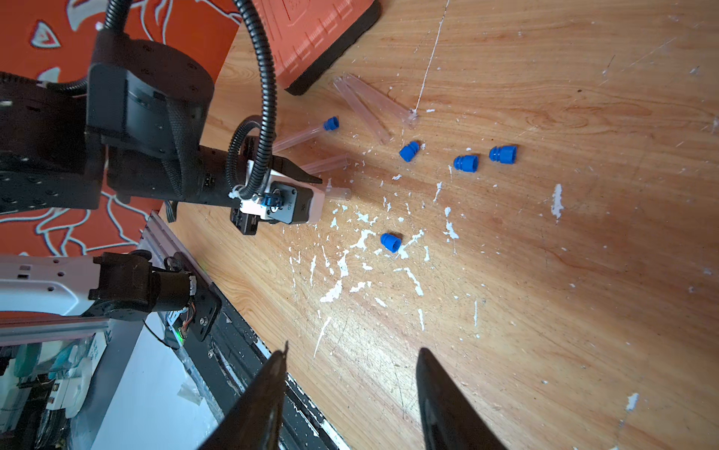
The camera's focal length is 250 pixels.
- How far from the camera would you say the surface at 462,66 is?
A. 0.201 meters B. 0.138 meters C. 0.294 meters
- C
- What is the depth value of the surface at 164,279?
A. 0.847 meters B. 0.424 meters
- B
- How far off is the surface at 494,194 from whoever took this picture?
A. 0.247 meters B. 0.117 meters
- A
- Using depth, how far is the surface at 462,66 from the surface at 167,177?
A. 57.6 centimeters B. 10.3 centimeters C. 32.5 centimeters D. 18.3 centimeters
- C
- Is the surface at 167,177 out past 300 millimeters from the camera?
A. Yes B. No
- B
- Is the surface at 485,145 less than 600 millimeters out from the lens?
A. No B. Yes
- B
